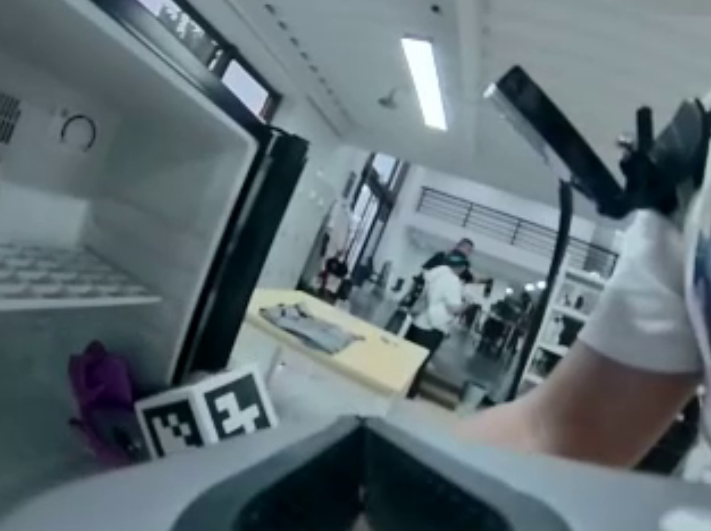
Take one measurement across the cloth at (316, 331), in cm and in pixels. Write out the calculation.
Physical size ~ 36.0 cm
Endpoints: (266, 308), (346, 346)
Size in pixels = sqrt((346 - 266)**2 + (346 - 308)**2) = 89 px
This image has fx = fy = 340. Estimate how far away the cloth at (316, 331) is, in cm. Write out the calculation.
Depth = focal length * physical size / size in pixels = 340 * 36.0 / 89 = 137.5 cm
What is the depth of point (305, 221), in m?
3.616
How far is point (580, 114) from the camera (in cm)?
217.1
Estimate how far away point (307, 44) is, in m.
2.806
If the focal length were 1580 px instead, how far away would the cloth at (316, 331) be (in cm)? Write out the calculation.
Depth = focal length * physical size / size in pixels = 1580 * 36.0 / 89 = 639.1 cm
